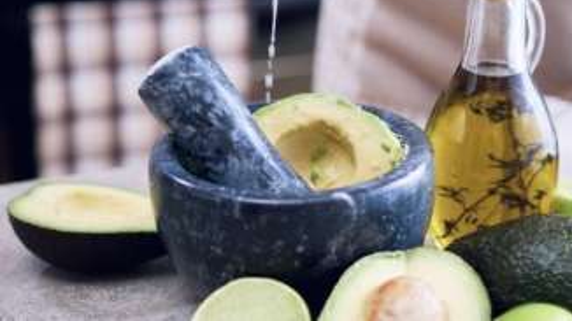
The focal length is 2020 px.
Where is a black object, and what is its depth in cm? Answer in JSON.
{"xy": [290, 223], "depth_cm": 101.5}
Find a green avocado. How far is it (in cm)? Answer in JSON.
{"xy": [330, 139], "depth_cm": 108.6}
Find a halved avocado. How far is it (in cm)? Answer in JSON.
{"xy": [86, 227], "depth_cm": 108.9}
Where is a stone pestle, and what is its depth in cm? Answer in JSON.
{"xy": [214, 127], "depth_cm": 104.6}
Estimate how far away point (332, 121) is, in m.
1.078
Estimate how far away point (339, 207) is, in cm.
101.9
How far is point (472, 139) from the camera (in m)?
1.113
